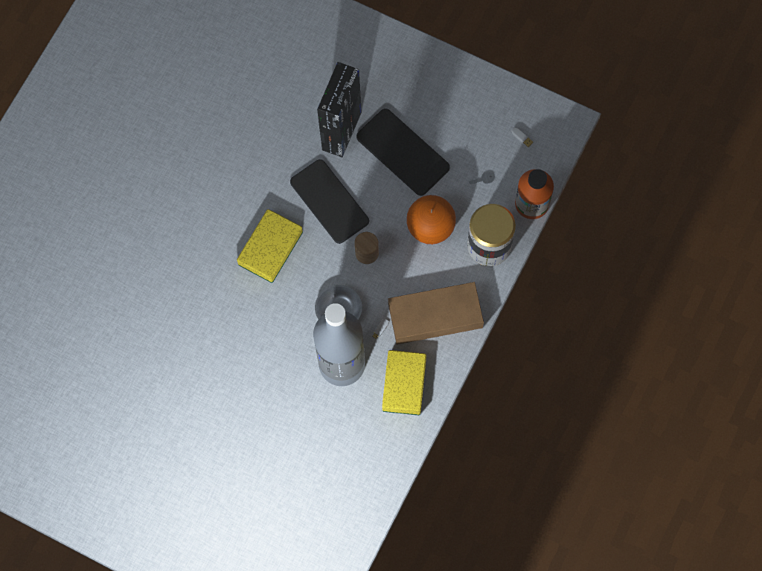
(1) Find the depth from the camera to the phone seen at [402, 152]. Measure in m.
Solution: approx. 2.86 meters
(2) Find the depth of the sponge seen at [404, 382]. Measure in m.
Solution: approx. 2.72 meters
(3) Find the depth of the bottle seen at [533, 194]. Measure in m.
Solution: approx. 2.74 meters
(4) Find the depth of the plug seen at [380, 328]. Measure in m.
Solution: approx. 2.77 meters
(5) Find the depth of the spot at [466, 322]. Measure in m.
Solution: approx. 2.74 meters
